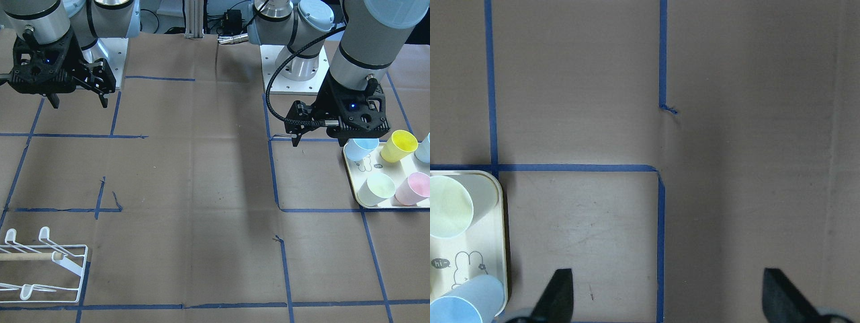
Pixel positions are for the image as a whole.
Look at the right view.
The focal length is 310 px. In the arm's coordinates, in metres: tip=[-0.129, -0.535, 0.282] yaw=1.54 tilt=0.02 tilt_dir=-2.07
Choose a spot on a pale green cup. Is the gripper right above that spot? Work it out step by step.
Pale green cup: at (449, 209)
Going straight down, the gripper lands at: (659, 184)
Gap right in the image ≈ -0.294 m
Gap up in the image ≈ -0.031 m
Image right, in the arm's axes = (cos(yaw), sin(yaw)) = (cos(1.54), sin(1.54)) = (0.031, 1.000)
Image up, in the arm's axes = (-sin(yaw), cos(yaw)) = (-1.000, 0.031)
Move = gap right × image right + gap up × image up = -0.294 × (0.031, 1.000) + (-0.031) × (-1.000, 0.031) = (0.022, -0.295) m
New position = tip + move = (-0.129, -0.535) + (0.022, -0.295) = (-0.107, -0.830) m
Length of the move = √(0.022² + (-0.295)²) = 0.296 m
Lined up (within 0.02 m)? 0.296 ≥ 0.02, so no
